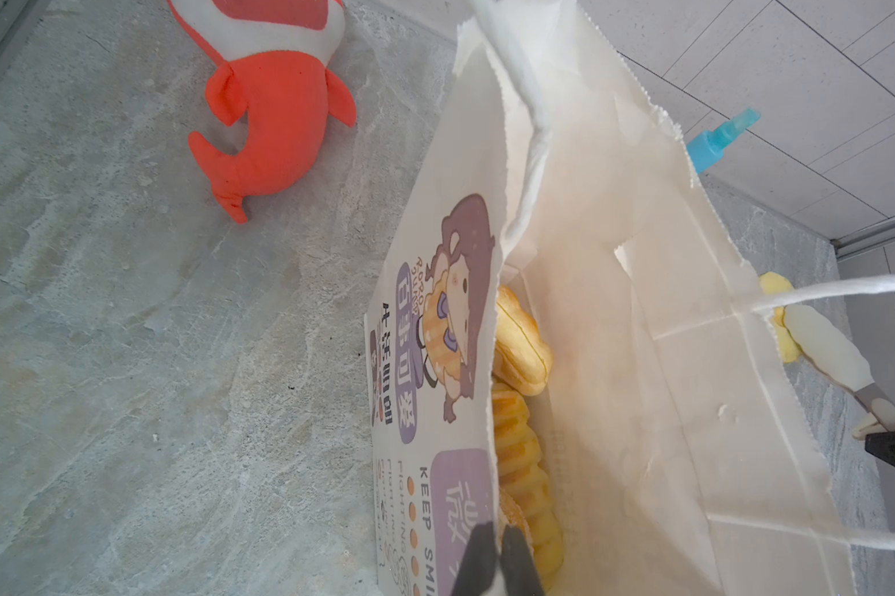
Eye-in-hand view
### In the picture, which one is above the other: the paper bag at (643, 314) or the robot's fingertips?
The paper bag at (643, 314)

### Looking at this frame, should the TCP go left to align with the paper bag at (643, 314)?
No

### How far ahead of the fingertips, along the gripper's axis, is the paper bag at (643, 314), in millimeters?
Roughly 136 millimeters

